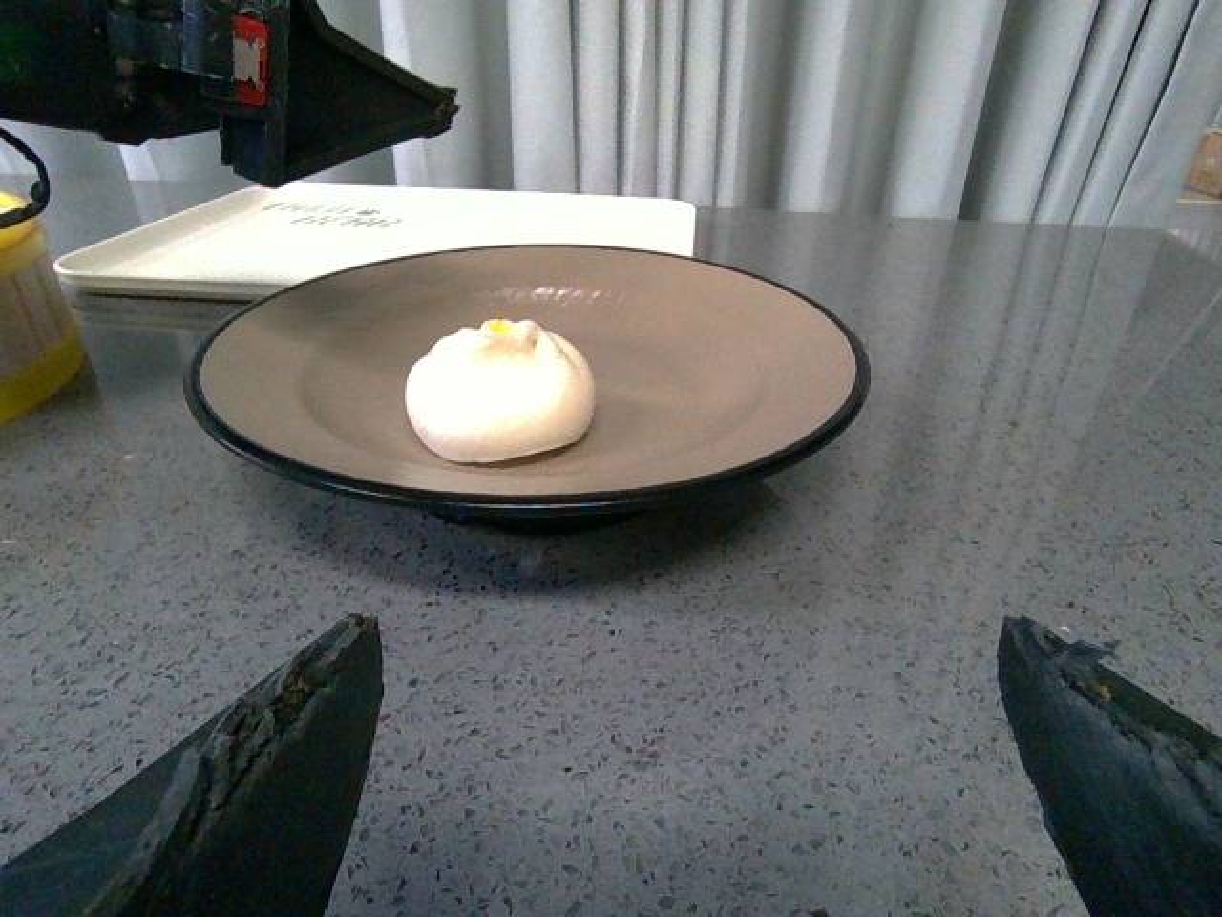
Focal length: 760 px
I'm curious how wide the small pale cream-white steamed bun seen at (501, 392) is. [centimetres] 5.7
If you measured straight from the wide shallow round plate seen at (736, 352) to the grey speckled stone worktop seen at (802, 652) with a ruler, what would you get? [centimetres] 13.0
